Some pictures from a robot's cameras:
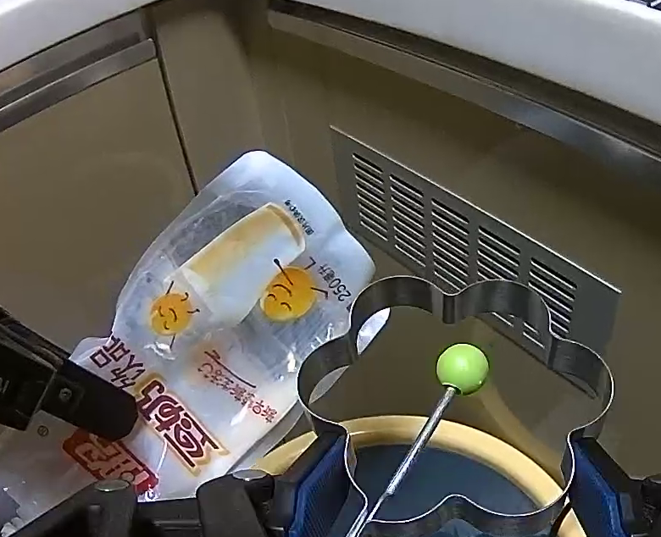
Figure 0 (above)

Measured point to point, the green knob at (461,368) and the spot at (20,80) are 14.6 inches apart.
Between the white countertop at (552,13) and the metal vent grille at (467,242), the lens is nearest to the white countertop.
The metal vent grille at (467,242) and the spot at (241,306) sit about 6.3 inches from each other.
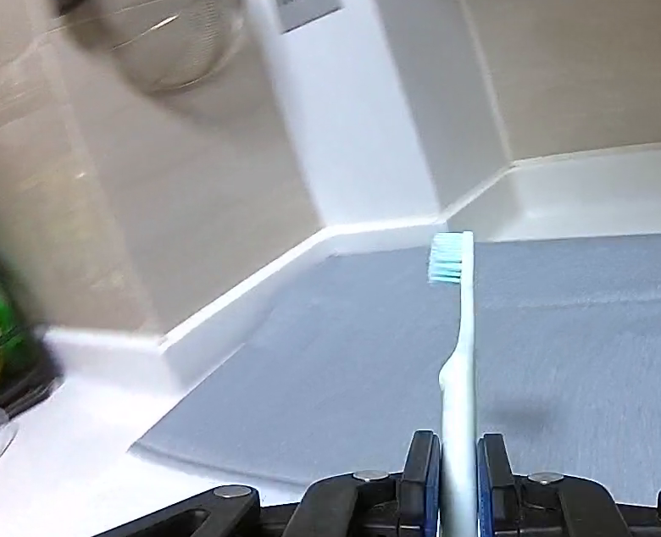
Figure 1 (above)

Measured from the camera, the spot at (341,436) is 15.3 inches away.
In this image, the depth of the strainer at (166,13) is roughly 19.3 inches.
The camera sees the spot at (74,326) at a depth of 26.1 inches.
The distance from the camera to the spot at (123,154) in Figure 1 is 19.8 inches.
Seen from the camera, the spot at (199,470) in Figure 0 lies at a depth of 9.0 inches.
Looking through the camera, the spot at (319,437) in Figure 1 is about 15.6 inches away.
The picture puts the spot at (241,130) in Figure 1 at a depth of 23.0 inches.
